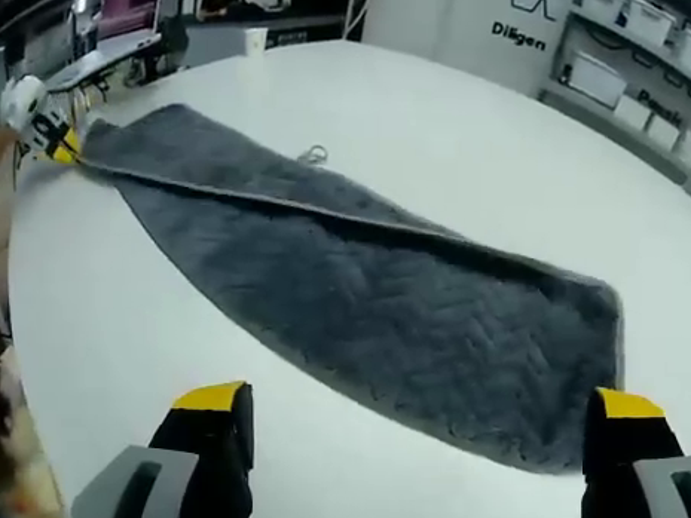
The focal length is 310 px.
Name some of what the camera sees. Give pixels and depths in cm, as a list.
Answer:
- small loop tag [312, 153]: 37.2 cm

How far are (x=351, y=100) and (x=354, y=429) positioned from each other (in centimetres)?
52.3

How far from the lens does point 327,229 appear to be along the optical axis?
27.2 cm

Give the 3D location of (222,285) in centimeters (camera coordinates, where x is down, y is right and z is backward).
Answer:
(2.0, -9.4, -22.5)

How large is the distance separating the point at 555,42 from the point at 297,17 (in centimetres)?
188.9

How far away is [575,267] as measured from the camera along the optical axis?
0.264 meters

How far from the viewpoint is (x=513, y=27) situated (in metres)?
1.693

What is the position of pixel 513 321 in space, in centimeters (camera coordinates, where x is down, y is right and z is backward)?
(5.0, 12.7, -21.3)

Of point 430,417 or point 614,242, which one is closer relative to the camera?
point 430,417

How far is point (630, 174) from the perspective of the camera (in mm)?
480

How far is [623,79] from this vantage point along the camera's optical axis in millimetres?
1158

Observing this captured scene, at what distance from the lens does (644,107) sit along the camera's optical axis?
44.13 inches

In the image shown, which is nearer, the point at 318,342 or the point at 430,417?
the point at 430,417

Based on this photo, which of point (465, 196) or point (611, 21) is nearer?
point (465, 196)

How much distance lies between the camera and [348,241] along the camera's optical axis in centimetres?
26.4

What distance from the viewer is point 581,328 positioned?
0.202m

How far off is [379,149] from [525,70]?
2.381m

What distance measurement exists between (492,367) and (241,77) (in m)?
0.725
